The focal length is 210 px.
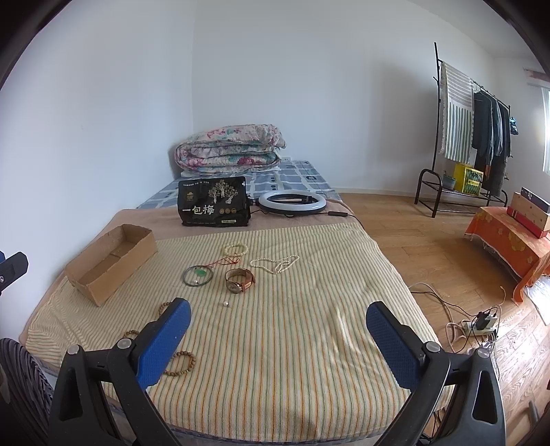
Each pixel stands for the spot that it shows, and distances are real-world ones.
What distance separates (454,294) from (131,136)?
1.822 meters

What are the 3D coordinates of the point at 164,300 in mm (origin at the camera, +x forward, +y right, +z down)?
(377, -229, 127)

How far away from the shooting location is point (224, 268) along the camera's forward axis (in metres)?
0.470

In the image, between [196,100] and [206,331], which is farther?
[196,100]

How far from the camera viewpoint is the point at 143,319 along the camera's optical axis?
33.0cm

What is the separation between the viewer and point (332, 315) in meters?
0.348

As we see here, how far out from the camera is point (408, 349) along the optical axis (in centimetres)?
6.2

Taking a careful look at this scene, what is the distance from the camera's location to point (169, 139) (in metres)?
1.219

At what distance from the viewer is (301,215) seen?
2.348ft

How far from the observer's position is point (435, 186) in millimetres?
1498

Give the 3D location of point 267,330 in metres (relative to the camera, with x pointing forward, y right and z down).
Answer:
(0.329, -0.014, 0.153)

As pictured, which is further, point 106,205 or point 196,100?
point 196,100

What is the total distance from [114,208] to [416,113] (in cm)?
255.3

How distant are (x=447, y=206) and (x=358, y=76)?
1607mm

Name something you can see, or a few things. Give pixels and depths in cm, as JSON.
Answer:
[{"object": "striped cover", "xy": [292, 360], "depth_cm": 27.8}]

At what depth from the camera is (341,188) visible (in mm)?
1939

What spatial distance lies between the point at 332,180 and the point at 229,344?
6.083ft

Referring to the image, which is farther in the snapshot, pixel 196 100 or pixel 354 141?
pixel 354 141
